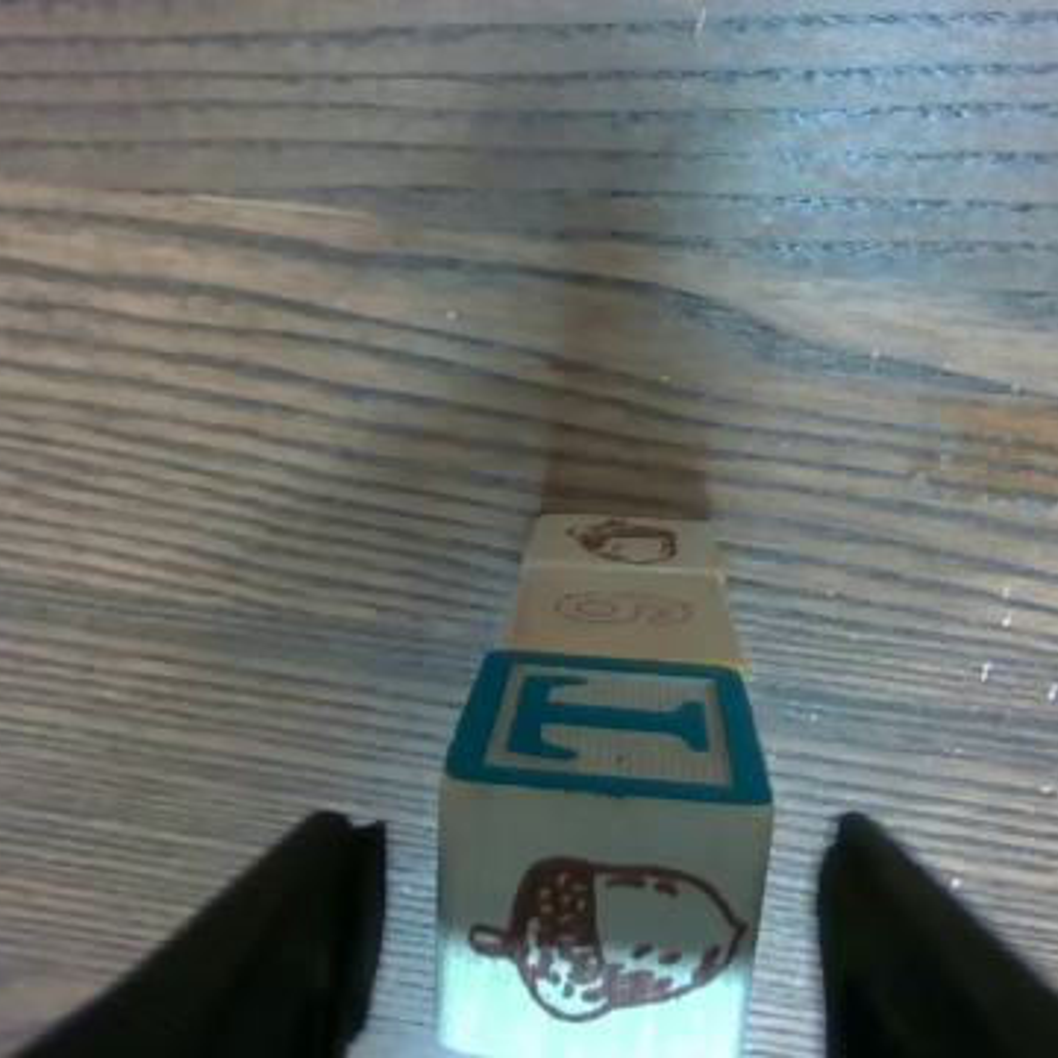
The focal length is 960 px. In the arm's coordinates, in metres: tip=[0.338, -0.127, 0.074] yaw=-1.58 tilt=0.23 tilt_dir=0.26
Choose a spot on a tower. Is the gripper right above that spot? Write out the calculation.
Tower: at (601, 733)
Spot straight below the gripper: (557, 869)
Gap right in the picture: about 0.004 m
Gap up in the picture: about 0.013 m
Picture right, in the arm's axes = (cos(yaw), sin(yaw)) = (cos(-1.58), sin(-1.58)) = (-0.009, -1.000)
Picture up, in the arm's axes = (-sin(yaw), cos(yaw)) = (1.000, -0.009)
Move = gap right * picture right + gap up * picture up = 0.004 * (-0.009, -1.000) + 0.013 * (1.000, -0.009) = (0.013, -0.004) m
Goal = tip + move = (0.338, -0.127) + (0.013, -0.004) = (0.351, -0.131) m
Length of the move = sqrt(0.013^2 + (-0.004)^2) = 0.014 m
Lined up (within 0.02 m)? 0.014 < 0.02, so yes
